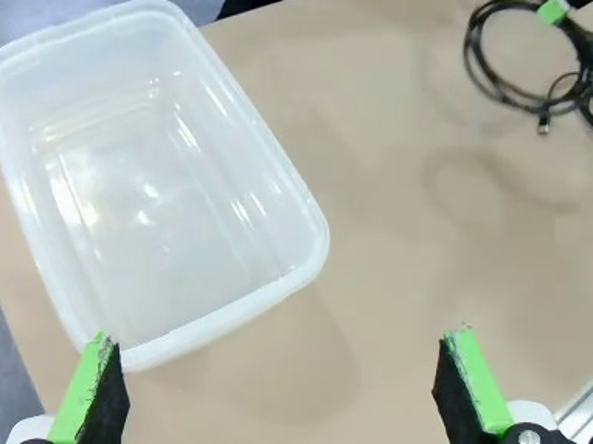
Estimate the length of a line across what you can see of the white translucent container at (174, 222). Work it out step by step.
Real size ≈ 21.2 cm
Edges: (24, 232), (264, 122)
Size in the image = √((264 − 24)² + (232 − 122)²) = 264 px
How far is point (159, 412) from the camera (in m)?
0.45
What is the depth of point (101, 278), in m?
0.49
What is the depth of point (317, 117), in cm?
63.1
